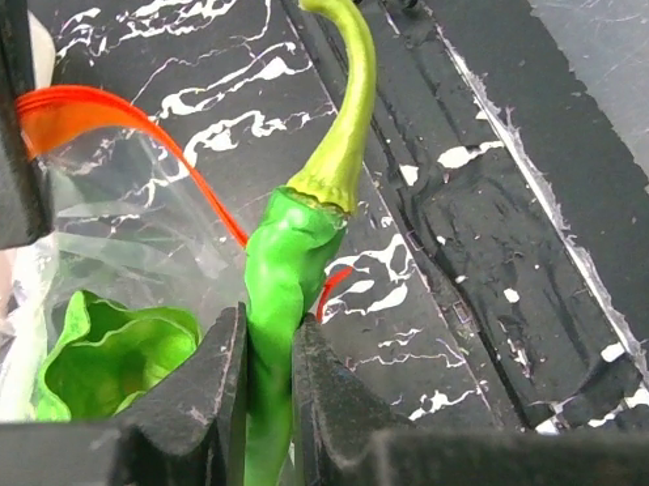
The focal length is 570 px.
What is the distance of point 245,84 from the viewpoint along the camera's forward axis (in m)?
0.392

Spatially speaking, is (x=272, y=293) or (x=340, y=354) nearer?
(x=272, y=293)

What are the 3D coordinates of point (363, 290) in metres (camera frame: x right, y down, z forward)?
(0.022, 0.029, 0.342)

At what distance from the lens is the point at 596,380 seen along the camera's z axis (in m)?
0.309

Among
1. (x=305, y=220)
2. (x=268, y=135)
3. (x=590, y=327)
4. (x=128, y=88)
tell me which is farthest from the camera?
(x=128, y=88)

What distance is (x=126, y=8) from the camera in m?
0.429

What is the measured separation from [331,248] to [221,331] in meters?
0.031

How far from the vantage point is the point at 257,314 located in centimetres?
12.9

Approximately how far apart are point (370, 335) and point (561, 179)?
0.462ft

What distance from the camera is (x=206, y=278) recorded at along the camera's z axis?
1.163 ft

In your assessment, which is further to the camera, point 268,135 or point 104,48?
point 104,48

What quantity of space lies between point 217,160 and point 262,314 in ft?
0.887

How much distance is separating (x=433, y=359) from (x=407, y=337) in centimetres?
1.9

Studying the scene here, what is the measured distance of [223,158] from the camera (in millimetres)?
381

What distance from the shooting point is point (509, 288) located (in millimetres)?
330

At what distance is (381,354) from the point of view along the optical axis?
33.1 centimetres

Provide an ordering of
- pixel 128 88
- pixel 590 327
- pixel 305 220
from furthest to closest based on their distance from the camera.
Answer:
pixel 128 88 > pixel 590 327 > pixel 305 220

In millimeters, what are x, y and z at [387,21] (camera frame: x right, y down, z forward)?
(41, -148, 384)

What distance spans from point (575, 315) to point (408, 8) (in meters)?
0.219

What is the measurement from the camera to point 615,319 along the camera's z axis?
312 mm

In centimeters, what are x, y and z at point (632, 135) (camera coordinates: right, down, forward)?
(17.4, -6.1, 33.5)

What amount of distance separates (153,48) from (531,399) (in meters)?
0.347

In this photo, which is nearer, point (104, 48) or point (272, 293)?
point (272, 293)
